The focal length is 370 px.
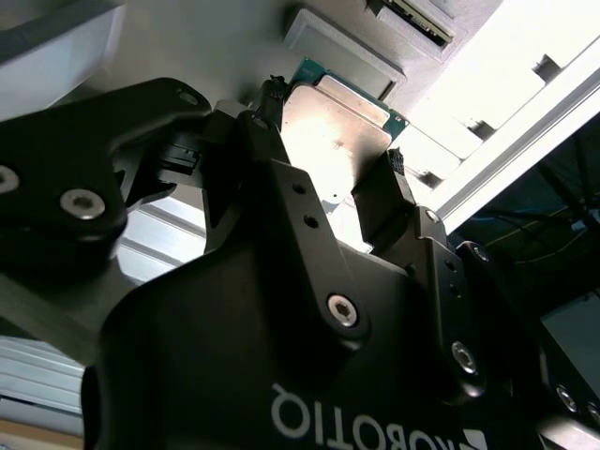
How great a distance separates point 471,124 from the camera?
0.673ft

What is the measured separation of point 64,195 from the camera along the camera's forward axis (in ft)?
0.211

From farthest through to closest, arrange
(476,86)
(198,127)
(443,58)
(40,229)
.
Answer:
1. (476,86)
2. (443,58)
3. (198,127)
4. (40,229)

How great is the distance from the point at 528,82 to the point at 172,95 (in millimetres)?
179

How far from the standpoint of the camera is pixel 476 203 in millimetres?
238

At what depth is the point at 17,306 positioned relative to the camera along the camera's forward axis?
63mm

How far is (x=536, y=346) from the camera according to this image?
9.5 cm

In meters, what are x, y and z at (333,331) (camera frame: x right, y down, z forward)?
(0.006, 0.018, 0.064)

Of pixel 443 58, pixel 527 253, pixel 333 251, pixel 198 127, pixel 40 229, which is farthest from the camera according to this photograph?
pixel 527 253

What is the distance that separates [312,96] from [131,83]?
10.3 cm

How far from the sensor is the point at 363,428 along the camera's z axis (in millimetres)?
63

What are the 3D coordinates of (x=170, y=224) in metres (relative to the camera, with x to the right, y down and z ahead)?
(-0.088, 0.000, 0.256)

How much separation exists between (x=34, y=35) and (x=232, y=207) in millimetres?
89

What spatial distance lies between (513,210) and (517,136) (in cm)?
117.5

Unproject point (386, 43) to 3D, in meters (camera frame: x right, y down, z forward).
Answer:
(0.041, -0.083, 0.171)

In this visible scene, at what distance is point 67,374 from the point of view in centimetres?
40.2

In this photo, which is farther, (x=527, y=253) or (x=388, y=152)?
(x=527, y=253)

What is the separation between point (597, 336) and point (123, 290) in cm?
131.2

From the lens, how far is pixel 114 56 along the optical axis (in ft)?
0.586

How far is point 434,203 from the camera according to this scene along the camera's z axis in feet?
0.786

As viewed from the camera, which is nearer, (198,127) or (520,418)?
(520,418)

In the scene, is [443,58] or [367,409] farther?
[443,58]

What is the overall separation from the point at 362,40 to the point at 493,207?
1214mm
